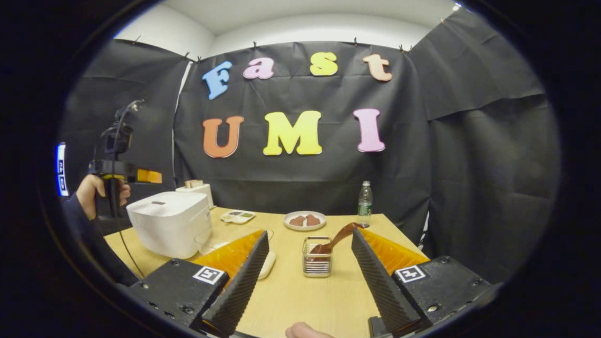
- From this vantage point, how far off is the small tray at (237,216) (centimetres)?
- 79.1 centimetres or so.
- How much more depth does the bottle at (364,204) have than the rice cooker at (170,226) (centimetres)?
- I'd say 33.0 centimetres.
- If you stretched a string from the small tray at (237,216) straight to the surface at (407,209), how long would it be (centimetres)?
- I get 98.7 centimetres.
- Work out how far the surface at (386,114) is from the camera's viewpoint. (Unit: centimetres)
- That's 87.9 centimetres.
